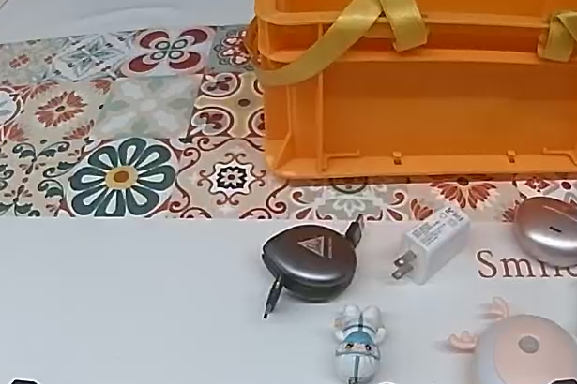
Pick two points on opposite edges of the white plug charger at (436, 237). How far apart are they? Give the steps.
Real size ≈ 6.4 cm
Edge pixels: (393, 277), (463, 213)
Size in the image = √((463 − 393)² + (277 − 213)²) = 95 px
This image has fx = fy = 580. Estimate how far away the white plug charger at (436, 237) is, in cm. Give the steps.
Depth = focal length × real size ÷ size in the image = 580 × 6.4 ÷ 95 = 39.1 cm
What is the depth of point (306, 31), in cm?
34.5
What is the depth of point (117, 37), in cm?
61.9
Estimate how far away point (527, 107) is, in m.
0.406
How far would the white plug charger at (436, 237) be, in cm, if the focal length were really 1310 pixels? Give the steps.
Depth = focal length × real size ÷ size in the image = 1310 × 6.4 ÷ 95 = 88.3 cm
